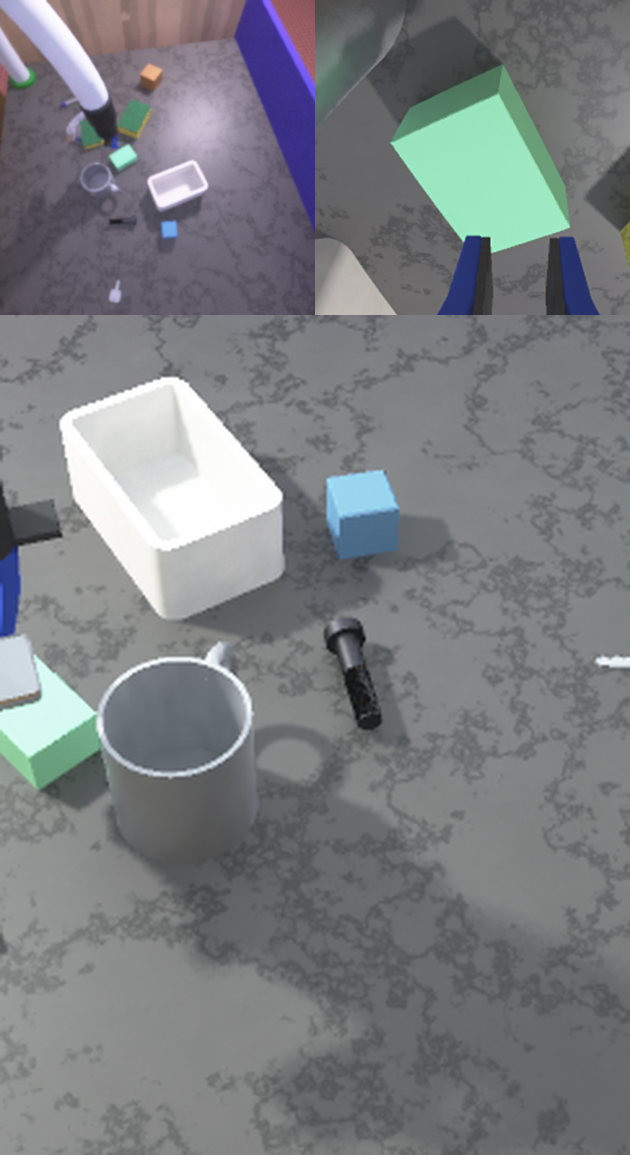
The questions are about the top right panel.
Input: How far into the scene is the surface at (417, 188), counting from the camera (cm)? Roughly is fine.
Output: About 20 cm from the camera.
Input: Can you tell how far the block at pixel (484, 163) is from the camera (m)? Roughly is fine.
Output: Looks like 0.15 m.
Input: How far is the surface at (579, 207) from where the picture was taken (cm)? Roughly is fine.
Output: The camera is 20 cm from the surface at (579, 207).
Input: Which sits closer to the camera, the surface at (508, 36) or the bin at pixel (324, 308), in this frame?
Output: It's the surface at (508, 36).
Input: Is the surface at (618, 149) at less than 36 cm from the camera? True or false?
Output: True.
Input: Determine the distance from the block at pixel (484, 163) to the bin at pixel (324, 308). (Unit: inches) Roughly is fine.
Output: It comes to 5 in.
